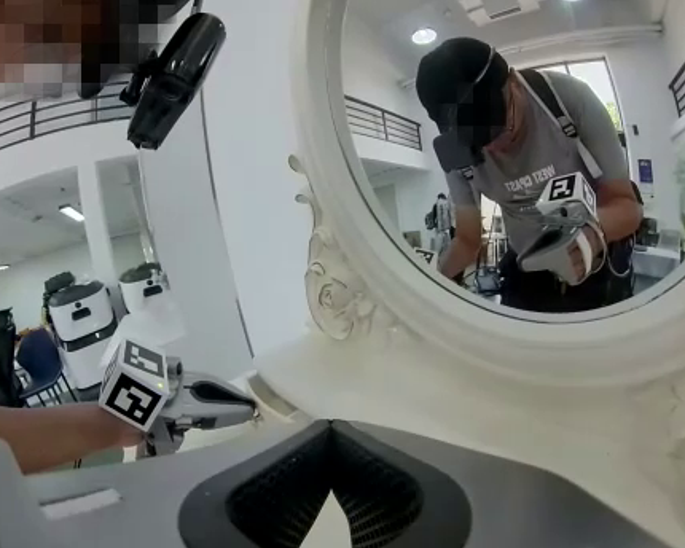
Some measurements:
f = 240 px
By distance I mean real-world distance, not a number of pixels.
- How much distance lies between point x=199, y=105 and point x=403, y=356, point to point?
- Best guess: 112.6 cm.
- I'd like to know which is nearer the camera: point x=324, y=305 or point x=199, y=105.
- Going with point x=324, y=305.
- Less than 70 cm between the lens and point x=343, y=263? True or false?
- True.
